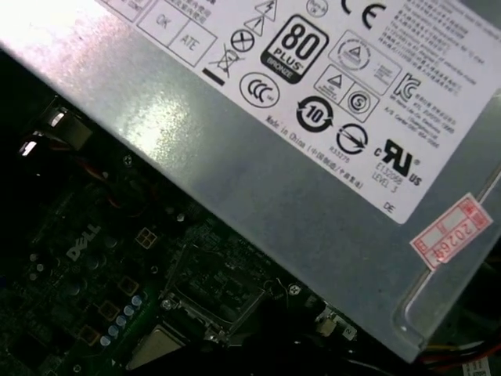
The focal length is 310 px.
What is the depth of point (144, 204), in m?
0.196
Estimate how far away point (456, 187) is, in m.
0.058
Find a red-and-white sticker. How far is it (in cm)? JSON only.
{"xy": [465, 221], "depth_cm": 5.7}
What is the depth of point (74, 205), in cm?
19.6
